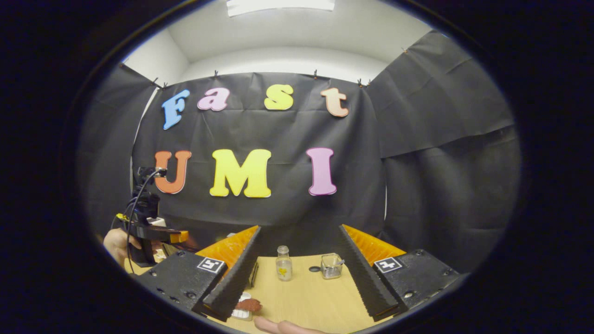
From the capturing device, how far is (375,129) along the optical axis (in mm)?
916

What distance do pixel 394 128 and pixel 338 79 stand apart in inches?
27.06

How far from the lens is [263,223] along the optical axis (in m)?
0.743

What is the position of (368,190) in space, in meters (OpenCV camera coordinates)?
(0.435, 0.141, 0.842)

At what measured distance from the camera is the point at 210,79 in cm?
81.2

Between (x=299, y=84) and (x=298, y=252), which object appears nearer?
(x=298, y=252)

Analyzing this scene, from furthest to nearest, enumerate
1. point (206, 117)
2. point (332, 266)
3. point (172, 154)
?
1. point (206, 117)
2. point (172, 154)
3. point (332, 266)

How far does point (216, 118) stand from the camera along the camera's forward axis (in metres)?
0.803

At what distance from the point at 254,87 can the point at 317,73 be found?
56.9 centimetres

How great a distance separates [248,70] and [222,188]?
107.3cm

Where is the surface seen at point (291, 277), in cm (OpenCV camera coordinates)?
(-2.5, 46.4, 42.9)

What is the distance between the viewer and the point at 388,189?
0.800 m

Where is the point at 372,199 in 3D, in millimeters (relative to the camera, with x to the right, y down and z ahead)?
(461, 207, 825)

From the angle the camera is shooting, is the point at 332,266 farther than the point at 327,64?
No

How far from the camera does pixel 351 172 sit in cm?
87.0

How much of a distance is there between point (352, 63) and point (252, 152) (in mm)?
2067

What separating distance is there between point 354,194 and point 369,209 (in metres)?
0.156

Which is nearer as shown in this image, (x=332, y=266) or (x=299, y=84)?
(x=332, y=266)

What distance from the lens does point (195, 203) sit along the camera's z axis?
699mm

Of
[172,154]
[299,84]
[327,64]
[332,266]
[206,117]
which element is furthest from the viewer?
[327,64]

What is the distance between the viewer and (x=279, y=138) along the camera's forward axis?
856 mm

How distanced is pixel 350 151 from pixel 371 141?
0.178m

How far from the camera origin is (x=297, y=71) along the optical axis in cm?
97.8
